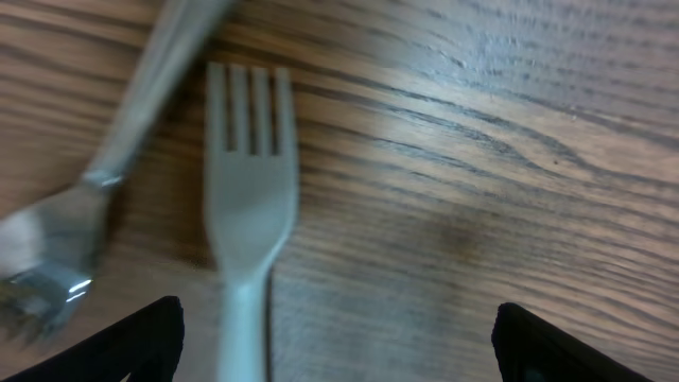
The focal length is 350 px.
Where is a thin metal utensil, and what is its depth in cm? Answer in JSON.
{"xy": [250, 176], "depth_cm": 10.1}
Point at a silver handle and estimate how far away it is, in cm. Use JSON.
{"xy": [189, 17], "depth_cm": 9.0}
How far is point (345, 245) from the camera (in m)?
0.107
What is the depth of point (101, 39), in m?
0.091
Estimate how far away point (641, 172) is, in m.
0.102
